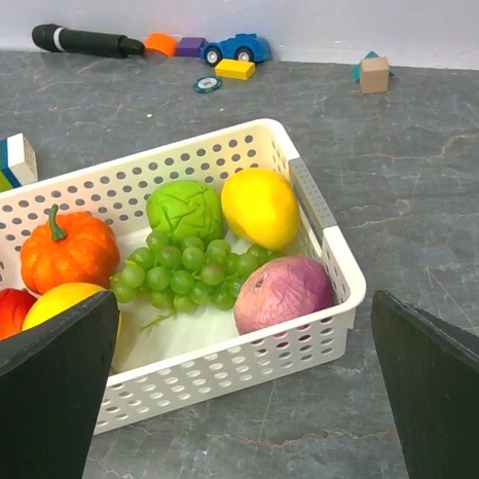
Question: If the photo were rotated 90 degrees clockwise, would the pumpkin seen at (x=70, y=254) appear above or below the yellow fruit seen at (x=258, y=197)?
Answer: above

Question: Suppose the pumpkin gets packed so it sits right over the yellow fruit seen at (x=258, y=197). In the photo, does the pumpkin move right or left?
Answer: right

